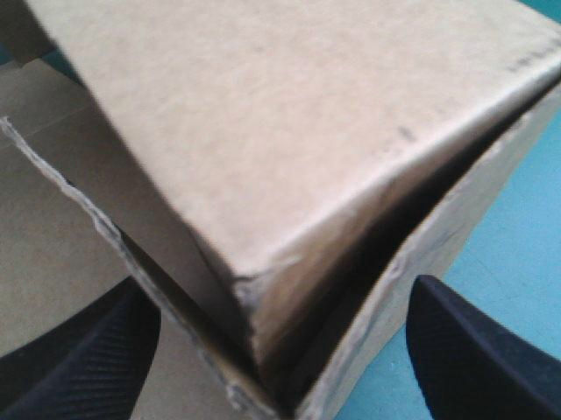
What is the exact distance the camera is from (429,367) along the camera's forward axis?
107 mm

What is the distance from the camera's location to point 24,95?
1.134 feet

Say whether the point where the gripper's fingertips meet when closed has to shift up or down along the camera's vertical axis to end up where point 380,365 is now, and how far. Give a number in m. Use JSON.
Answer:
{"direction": "down", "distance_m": 0.064}

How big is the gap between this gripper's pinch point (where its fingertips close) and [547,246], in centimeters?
21.7

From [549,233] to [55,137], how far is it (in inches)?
13.50

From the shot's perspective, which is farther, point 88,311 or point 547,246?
point 547,246

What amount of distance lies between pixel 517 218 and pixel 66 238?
0.289m

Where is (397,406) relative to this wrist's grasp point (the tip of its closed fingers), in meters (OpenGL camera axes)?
(0.060, -0.082, -0.106)

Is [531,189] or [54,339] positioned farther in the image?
[531,189]

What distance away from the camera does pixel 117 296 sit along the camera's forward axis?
0.101 meters

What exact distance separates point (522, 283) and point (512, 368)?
209mm

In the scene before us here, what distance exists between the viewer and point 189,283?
263 mm

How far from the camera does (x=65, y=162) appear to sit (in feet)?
1.023

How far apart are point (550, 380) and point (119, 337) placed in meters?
0.083

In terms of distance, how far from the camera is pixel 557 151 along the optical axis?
301 mm

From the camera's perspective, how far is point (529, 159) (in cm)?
29.9

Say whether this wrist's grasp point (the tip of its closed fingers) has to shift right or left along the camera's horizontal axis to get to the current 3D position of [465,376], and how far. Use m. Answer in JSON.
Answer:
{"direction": "right", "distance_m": 0.037}

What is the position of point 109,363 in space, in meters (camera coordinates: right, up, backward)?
(-0.035, -0.036, -0.091)

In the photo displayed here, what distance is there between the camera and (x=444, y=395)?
0.324 feet

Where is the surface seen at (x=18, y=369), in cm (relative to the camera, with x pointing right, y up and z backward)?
(-4.3, -3.0, -7.2)

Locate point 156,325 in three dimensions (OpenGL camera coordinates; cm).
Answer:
(-3.4, -3.7, -11.9)

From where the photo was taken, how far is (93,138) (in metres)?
0.322

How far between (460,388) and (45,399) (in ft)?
0.256
